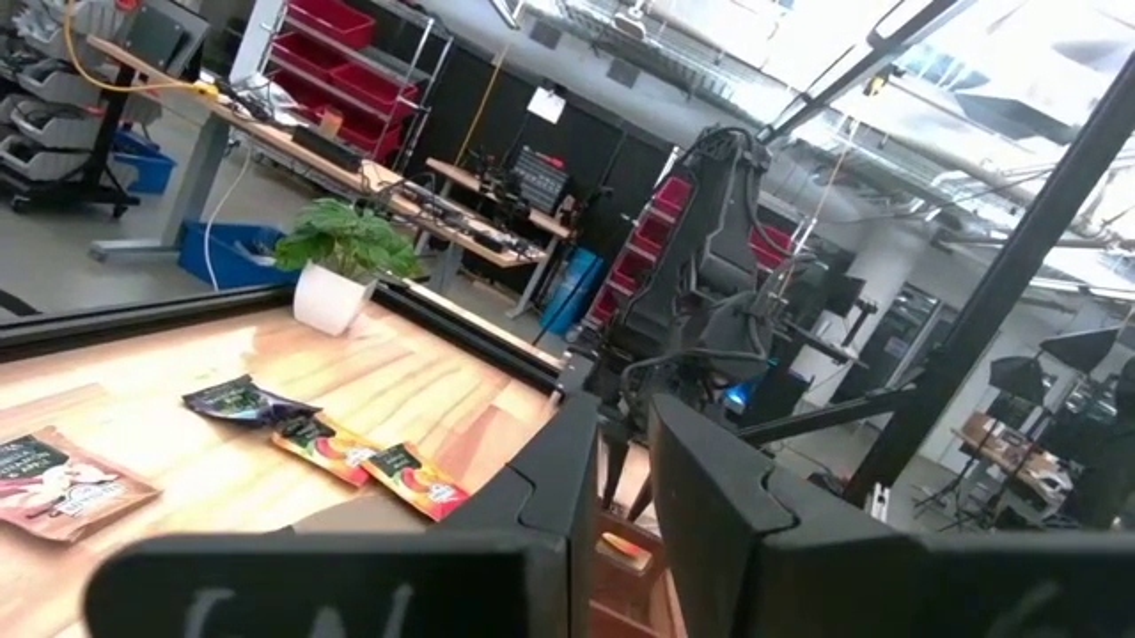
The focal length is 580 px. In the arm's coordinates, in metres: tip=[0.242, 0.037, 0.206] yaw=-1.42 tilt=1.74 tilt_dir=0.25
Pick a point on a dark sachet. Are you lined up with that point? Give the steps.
Dark sachet: pixel (234, 401)
Where the gripper would land if lowered vertically: below the image
Offset right in the image: about -0.190 m
Offset up in the image: about 0.306 m
Image right, in the arm's axes = (cos(yaw), sin(yaw)) = (cos(-1.42), sin(-1.42)) = (0.150, -0.989)
Image up, in the arm's axes = (-sin(yaw), cos(yaw)) = (0.989, 0.150)
Move = offset right * image right + offset up * image up = -0.190 * (0.150, -0.989) + 0.306 * (0.989, 0.150) = (0.274, 0.234) m
New position = tip + move = (0.242, 0.037) + (0.274, 0.234) = (0.516, 0.271) m
Distance to move = sqrt(0.274^2 + 0.234^2) = 0.360 m
Lined up (within 0.02 m)? 0.360 >= 0.02, so no
